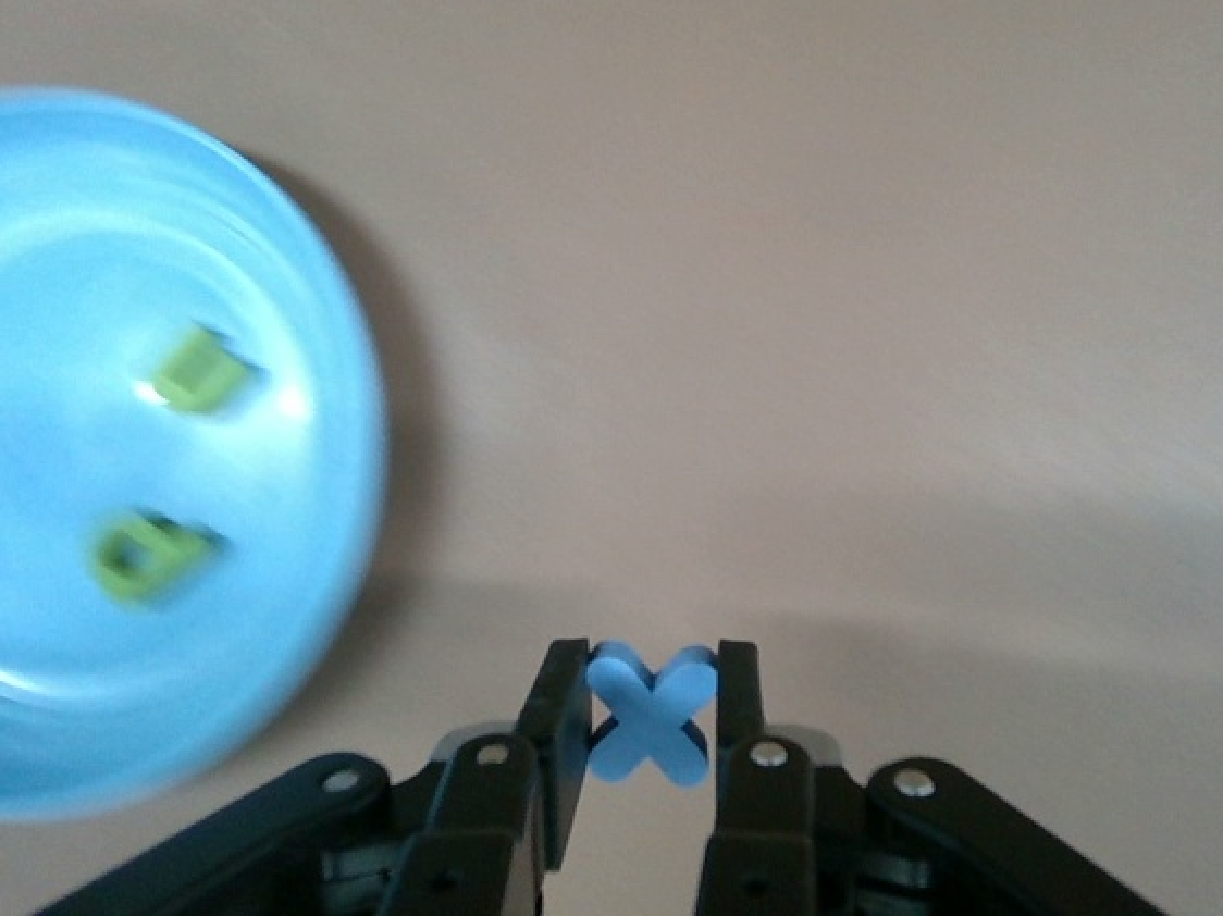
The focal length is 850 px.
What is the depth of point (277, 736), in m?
0.25
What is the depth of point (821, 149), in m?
0.25
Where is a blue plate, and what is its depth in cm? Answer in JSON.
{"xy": [196, 449], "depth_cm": 24.8}
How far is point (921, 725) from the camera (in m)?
0.24
